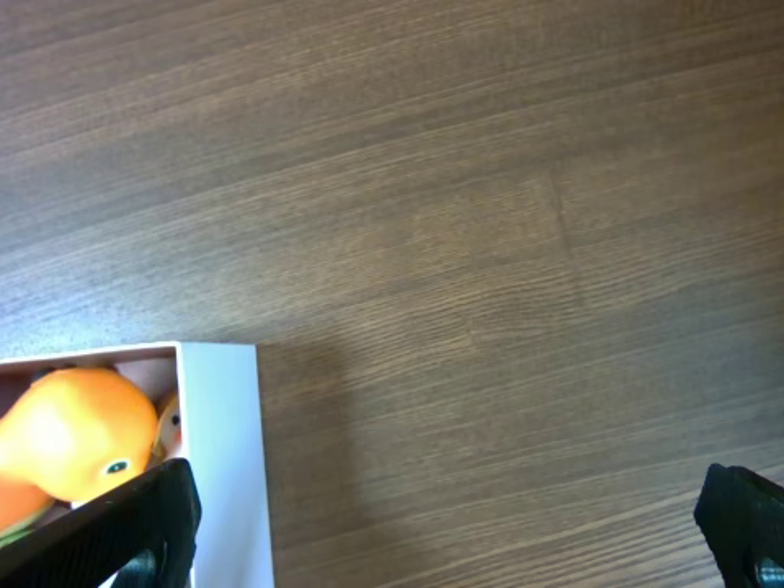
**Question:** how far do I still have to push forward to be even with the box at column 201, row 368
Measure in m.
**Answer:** 0.150

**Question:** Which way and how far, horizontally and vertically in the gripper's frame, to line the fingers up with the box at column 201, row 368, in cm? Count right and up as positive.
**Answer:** (-13.1, -7.2)

